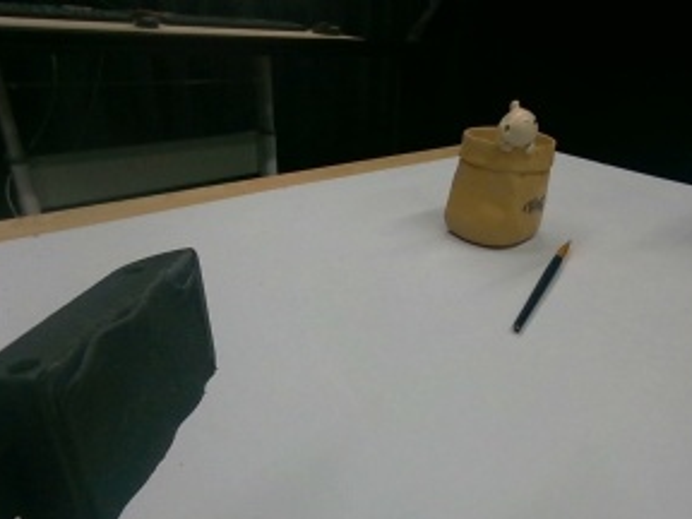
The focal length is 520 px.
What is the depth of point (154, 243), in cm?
36.3
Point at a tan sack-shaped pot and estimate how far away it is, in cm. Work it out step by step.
Position in the image: (500, 176)
Endpoints: (487, 246), (506, 147)
Size in pixels = sqrt((506 - 487)**2 + (246 - 147)**2) = 101 px
Physical size ~ 7.4 cm
Distance = focal length * physical size / size in pixels = 520 * 7.4 / 101 = 38.1 cm
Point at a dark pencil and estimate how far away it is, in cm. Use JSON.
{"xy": [565, 248], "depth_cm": 39.8}
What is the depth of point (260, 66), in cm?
172.7
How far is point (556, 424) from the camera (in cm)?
23.1
